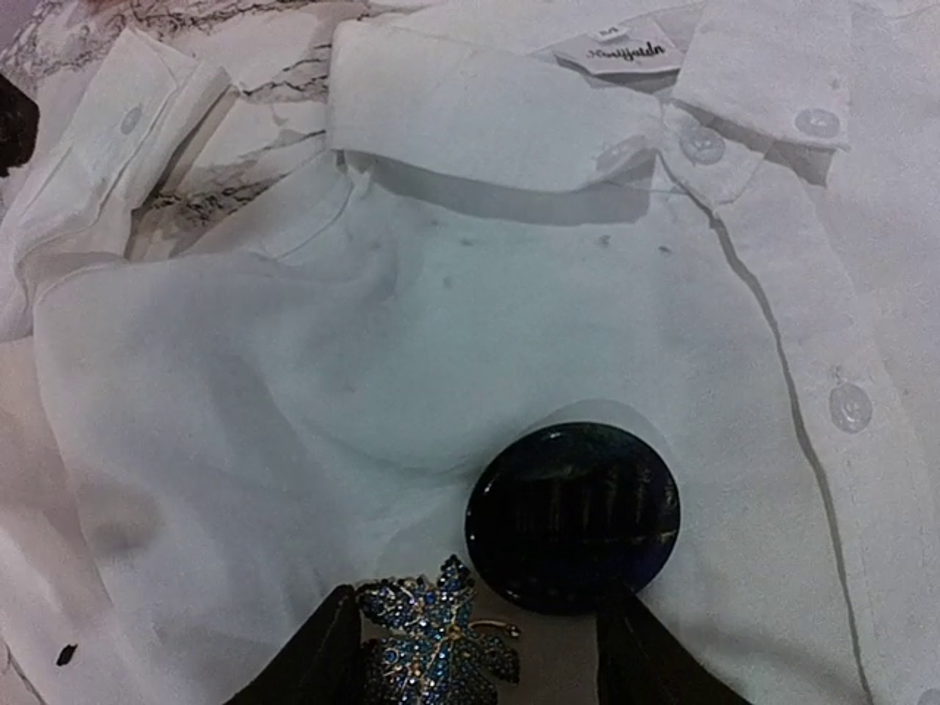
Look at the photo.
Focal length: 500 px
Judging by the wrist camera, the tool tip reaches alignment with the garment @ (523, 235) by moving up.
The left/right gap between the gripper fingers and the brooch measures 0.4 in to the left.
The garment is positioned to the gripper's right.
The fingertips would draw even with the round dark blue disc after a forward move of 0.3 in.
In the pointing direction, the distance still to close between the jaws and the garment is 2.0 in.
Lining up the fingers on the round dark blue disc means moving them 0.7 in to the right and 0.8 in up.
